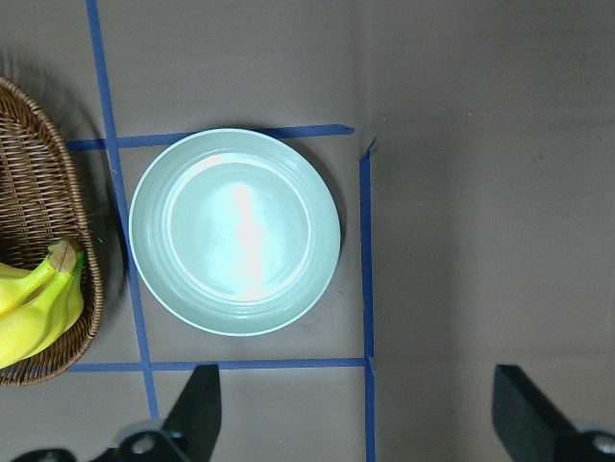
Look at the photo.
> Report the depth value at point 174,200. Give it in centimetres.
Approximately 43.0 centimetres.
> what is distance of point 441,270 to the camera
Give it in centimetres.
Approximately 44.6 centimetres.
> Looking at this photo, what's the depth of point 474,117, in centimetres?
Approximately 40.7 centimetres.
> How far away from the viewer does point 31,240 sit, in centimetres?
Approximately 45.0 centimetres.
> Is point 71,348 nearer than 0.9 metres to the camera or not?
Yes.
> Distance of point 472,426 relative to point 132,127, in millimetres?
Approximately 469 millimetres.
